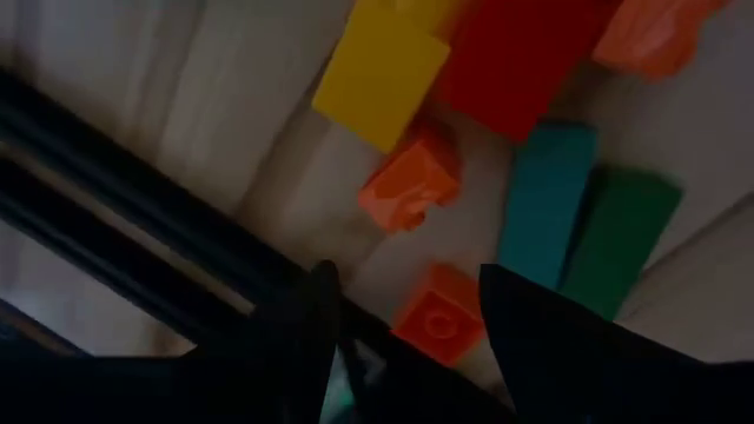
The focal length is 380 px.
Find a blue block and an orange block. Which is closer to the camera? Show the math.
Blue block: at (554, 163), depth: about 13.2 cm
Orange block: at (441, 324), depth: about 16.4 cm
Comparison: 13.2 < 16.4
Answer: blue block
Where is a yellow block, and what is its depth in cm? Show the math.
Location: (389, 57)
Edges: (336, 49), (422, 101)
Span in pixels = sqrt((422 - 336)^2 + (101 - 49)^2) = 100 px
Physical span: about 3.2 cm
Depth = focal length * physical span / span in pixels = 380 * 3.2 / 100 = 12.2 cm
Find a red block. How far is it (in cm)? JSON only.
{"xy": [522, 42], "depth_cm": 10.5}
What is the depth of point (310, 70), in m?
0.153
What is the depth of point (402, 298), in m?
0.192
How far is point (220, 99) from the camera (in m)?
0.168
